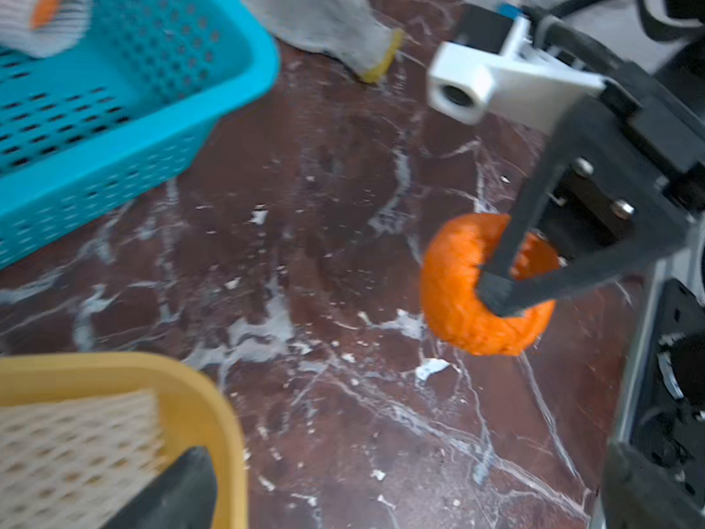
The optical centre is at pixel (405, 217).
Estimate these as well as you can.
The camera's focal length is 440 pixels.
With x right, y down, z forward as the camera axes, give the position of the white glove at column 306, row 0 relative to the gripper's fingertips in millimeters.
(-95, -251, 326)
